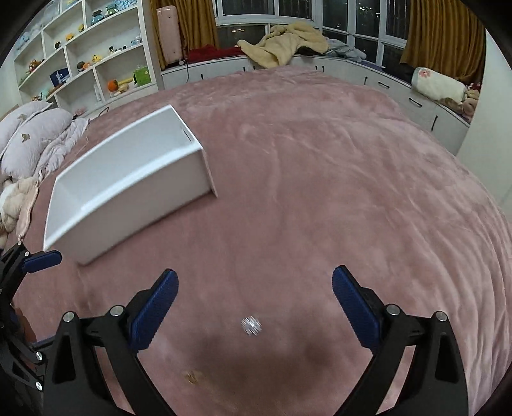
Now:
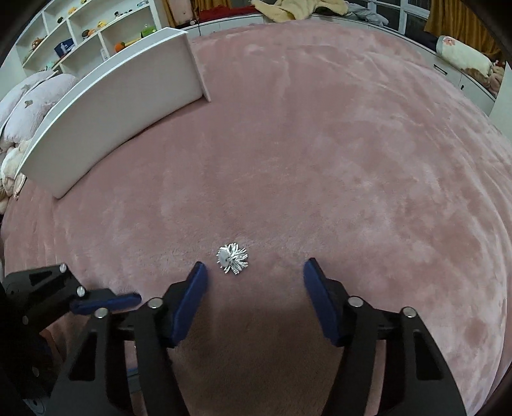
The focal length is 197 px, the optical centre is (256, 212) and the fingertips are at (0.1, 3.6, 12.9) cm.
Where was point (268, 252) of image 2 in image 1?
[273, 322]
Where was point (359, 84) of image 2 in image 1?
[334, 171]
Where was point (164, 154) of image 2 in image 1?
[190, 251]
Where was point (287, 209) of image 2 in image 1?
[282, 296]
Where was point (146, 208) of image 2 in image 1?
[186, 294]
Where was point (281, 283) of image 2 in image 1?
[284, 340]
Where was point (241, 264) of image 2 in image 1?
[257, 329]
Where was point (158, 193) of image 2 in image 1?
[193, 283]
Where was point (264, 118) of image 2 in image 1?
[261, 222]
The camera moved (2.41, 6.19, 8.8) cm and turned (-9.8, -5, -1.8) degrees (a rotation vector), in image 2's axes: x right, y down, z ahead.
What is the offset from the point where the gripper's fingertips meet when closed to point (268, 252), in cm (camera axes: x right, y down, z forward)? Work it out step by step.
In image 1: (273, 322)
Lens distortion: too large to triangulate
Estimated depth ~ 11.9 cm
Right of the camera = (x - centre x) * depth / focal length = (268 - 256) * 11.9 / 197 = 0.7 cm
Down from the camera = (y - centre y) * depth / focal length = (252 - 212) * 11.9 / 197 = 2.4 cm
From the fingertips = (right, down, depth) - fingertips = (0.7, 2.4, 11.9) - (0.1, 3.6, 12.9) = (0.6, -1.2, -1.0) cm
Is that point where the fingertips would close? maybe
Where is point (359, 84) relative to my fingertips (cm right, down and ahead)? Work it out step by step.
In image 1: (334, 171)
Lens distortion: too large to triangulate
Estimated depth ~ 20.2 cm
Right of the camera ~ 14.3 cm
Down from the camera ~ -17.9 cm
From the fingertips = (right, down, depth) - fingertips = (14.3, -17.9, 20.2) - (0.1, 3.6, 12.9) = (14.2, -21.5, 7.3) cm
Is that point where the fingertips would close? no
